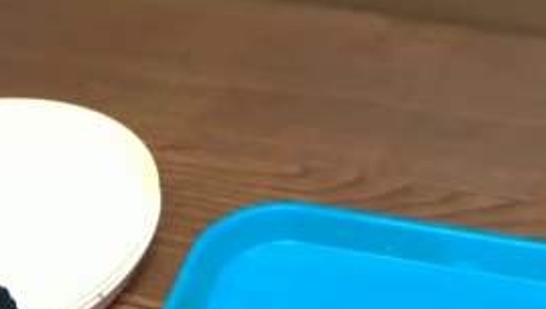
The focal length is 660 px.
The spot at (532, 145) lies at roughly 43 cm from the camera.
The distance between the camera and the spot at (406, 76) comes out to 51 cm.
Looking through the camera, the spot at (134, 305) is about 32 cm away.
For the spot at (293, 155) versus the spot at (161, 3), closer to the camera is the spot at (293, 155).
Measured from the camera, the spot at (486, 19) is 59 cm away.
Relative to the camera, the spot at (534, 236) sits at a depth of 36 cm.
